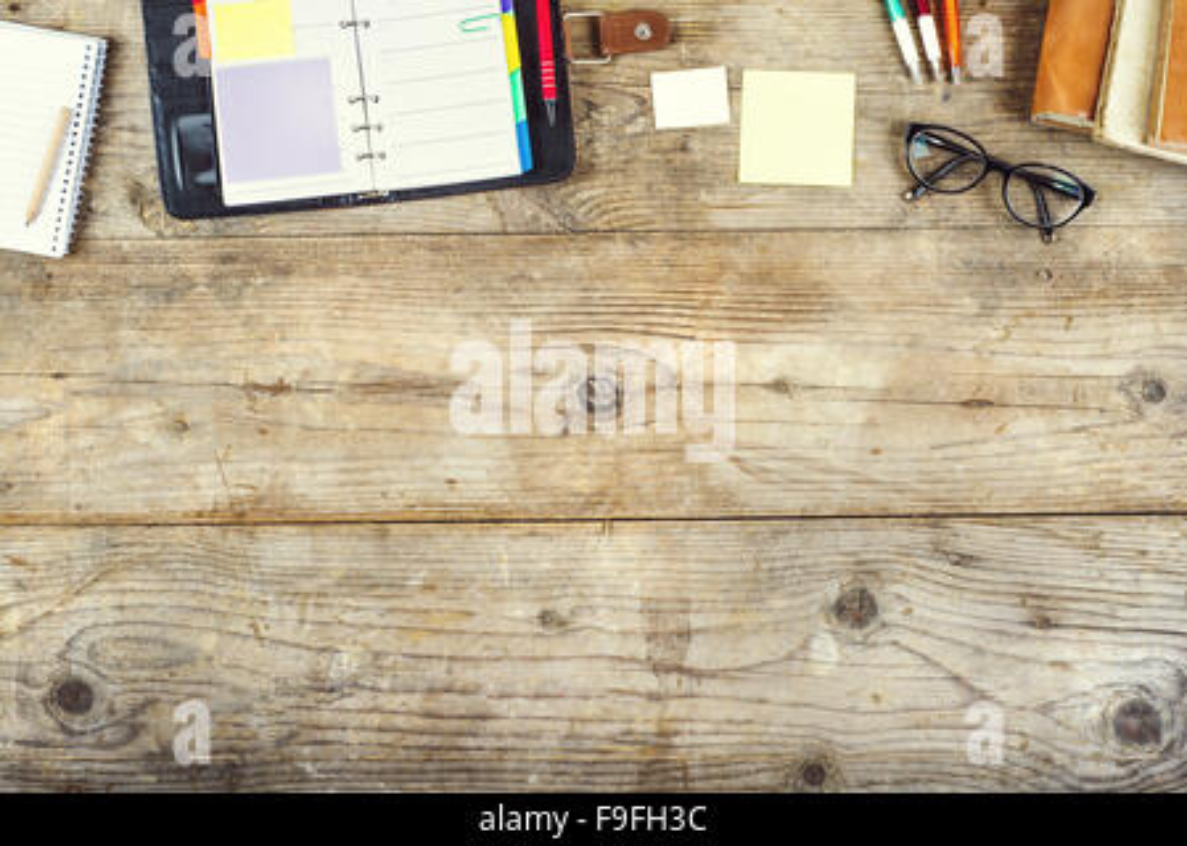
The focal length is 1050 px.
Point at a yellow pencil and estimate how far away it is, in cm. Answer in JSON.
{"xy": [48, 167], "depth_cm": 71.2}
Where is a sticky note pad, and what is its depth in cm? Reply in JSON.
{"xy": [278, 120], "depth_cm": 71.0}
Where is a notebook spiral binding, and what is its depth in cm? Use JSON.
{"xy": [80, 146], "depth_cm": 72.1}
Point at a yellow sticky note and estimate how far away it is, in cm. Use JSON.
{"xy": [799, 128], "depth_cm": 72.4}
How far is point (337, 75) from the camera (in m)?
0.709
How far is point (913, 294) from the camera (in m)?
0.726
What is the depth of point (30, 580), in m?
0.729
